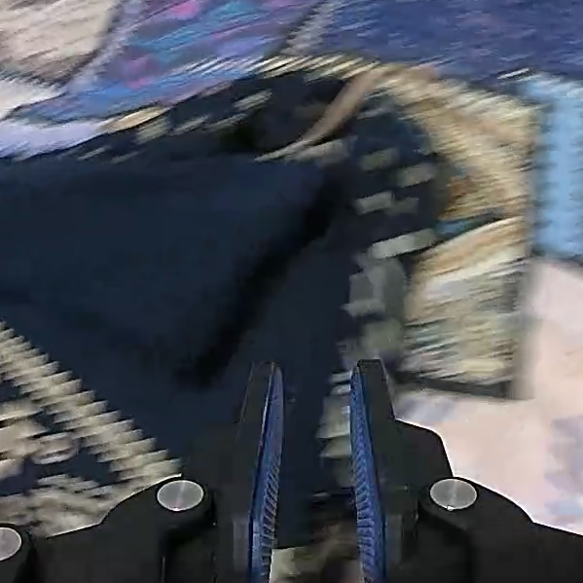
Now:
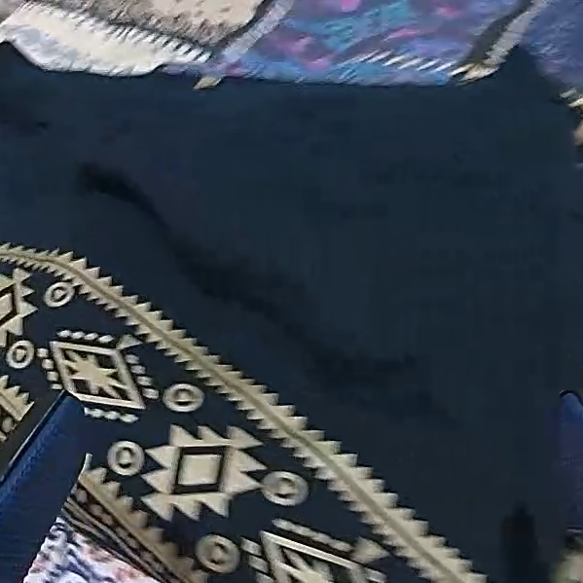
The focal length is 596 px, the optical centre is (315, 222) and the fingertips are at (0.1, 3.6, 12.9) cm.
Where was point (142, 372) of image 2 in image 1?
out of view
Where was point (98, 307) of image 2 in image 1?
out of view
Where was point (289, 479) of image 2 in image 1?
[62, 438]
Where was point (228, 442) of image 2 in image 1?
[15, 414]
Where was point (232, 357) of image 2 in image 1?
[22, 349]
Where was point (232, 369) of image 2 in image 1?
[23, 356]
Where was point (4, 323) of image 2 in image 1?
out of view
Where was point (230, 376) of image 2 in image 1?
[20, 361]
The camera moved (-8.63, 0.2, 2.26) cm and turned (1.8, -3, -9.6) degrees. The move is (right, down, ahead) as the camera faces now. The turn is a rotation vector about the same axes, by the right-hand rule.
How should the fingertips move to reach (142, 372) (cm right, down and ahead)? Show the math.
In image 1: out of view, so can't triangulate
Depth ~ 20.7 cm
Right of the camera ~ -6.3 cm
Down from the camera ~ 5.5 cm
Offset = (right, down, depth) - fingertips = (-6.3, 5.5, 20.7) - (0.1, 3.6, 12.9) = (-6.4, 1.9, 7.8) cm
Between the fingers? no
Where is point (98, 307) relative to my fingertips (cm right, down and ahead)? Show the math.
In image 1: out of view, so can't triangulate
Depth ~ 22.9 cm
Right of the camera ~ -8.8 cm
Down from the camera ~ 3.4 cm
Offset = (right, down, depth) - fingertips = (-8.8, 3.4, 22.9) - (0.1, 3.6, 12.9) = (-8.9, -0.2, 10.0) cm
Between the fingers? no
